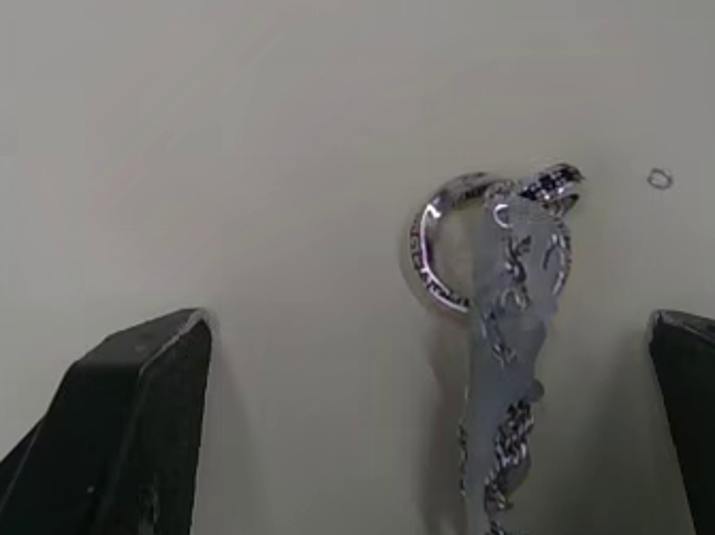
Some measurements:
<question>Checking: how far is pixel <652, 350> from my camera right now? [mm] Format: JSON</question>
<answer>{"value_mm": 106}</answer>
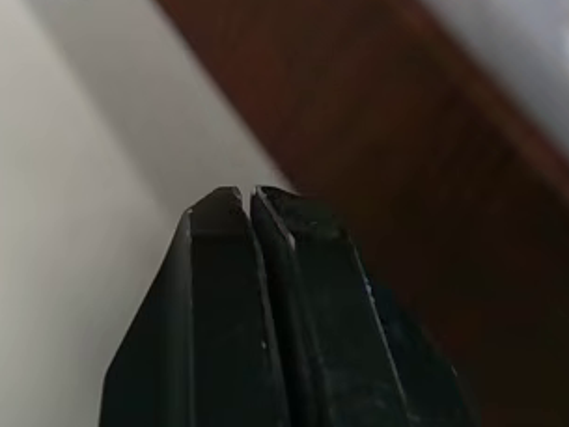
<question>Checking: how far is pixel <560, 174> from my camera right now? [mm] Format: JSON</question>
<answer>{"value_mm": 81}</answer>
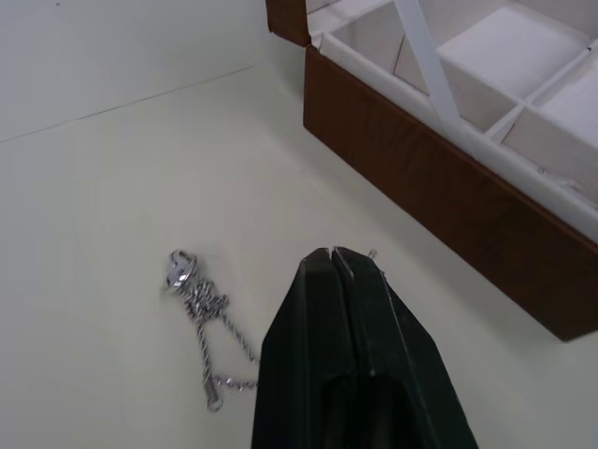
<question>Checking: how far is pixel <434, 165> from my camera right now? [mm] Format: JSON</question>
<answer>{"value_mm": 161}</answer>
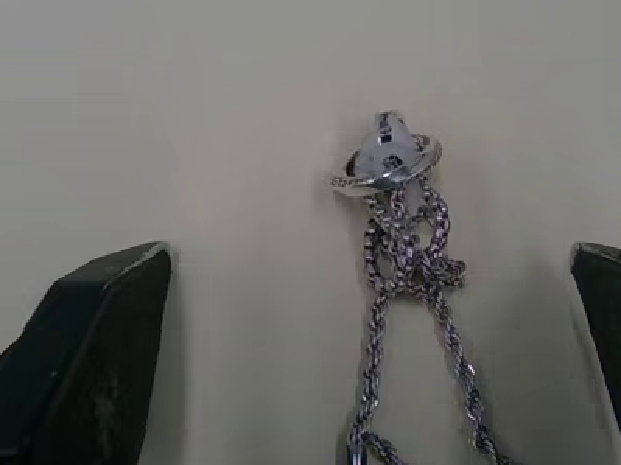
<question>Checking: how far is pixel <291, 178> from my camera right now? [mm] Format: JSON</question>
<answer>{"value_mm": 117}</answer>
